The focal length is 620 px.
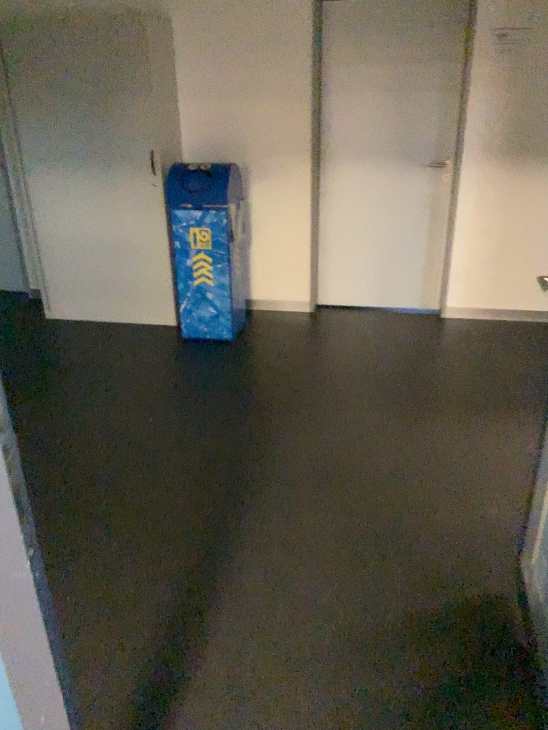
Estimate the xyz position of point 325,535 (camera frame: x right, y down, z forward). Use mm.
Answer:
(188, 627, 2272)

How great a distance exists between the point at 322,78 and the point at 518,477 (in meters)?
2.81

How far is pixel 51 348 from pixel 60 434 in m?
1.19

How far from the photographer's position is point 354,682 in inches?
66.8

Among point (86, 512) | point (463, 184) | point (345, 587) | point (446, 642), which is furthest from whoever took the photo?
point (463, 184)

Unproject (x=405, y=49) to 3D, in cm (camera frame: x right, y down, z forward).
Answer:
(82, -197, 382)

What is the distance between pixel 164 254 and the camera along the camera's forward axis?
13.5 feet

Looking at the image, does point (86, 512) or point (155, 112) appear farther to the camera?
point (155, 112)

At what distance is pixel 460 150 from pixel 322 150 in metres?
0.90

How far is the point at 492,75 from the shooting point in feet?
12.1

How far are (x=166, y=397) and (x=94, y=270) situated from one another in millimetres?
1430

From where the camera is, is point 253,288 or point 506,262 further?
point 253,288

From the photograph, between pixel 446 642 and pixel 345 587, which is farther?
pixel 345 587

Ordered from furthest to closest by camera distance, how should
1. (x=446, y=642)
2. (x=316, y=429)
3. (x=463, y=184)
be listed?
(x=463, y=184) > (x=316, y=429) > (x=446, y=642)

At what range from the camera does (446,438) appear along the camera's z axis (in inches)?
114

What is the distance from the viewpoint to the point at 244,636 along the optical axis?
185 cm

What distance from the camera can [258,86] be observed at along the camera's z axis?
156 inches

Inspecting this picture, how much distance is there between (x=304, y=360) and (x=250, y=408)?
2.19 ft

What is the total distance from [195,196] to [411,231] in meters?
1.55

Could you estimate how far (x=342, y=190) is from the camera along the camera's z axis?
14.0 feet

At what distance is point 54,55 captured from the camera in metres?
3.70

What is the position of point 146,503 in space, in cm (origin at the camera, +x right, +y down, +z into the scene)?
(-50, 55, 245)

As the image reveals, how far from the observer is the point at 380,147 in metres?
4.09
